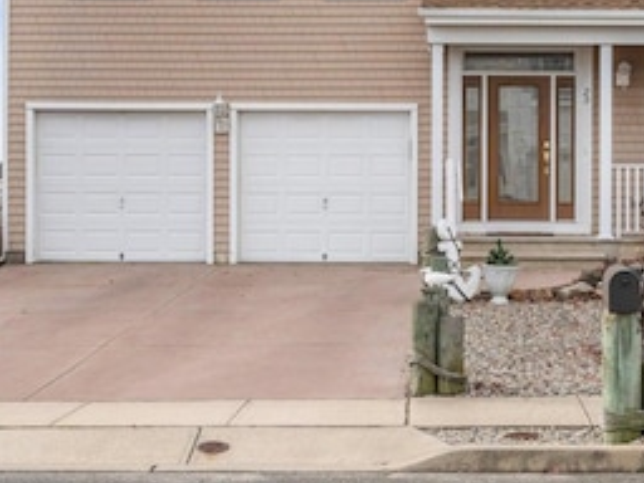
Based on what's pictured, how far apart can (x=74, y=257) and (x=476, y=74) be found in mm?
6676

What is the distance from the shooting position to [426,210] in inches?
684

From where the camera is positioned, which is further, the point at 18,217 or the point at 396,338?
the point at 18,217

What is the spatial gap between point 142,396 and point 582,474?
375cm

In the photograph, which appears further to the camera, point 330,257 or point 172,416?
point 330,257

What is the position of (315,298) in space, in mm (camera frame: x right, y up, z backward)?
(-60, -679, -14337)

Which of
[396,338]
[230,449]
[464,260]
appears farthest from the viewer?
[464,260]

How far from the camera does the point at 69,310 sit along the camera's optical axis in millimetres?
13820

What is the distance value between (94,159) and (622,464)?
41.2 feet

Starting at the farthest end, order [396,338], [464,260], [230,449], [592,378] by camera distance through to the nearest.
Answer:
[464,260] → [396,338] → [592,378] → [230,449]

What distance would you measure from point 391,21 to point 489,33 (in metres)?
1.76

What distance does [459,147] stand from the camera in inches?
677

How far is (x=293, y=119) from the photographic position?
17.8m

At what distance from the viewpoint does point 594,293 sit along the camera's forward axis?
13401mm

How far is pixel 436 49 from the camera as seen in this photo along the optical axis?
16.5 meters

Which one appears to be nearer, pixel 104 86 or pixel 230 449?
pixel 230 449

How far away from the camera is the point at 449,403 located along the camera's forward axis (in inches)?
336

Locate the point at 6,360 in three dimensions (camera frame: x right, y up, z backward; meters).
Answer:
(-2.80, -1.06, -10.97)

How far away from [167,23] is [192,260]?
3.59 meters

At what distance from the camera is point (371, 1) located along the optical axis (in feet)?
57.1

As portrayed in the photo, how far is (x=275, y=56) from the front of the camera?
57.8ft

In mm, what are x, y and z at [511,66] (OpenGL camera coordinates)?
(2869, 2646, -17358)

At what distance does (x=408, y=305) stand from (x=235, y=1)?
6457 millimetres
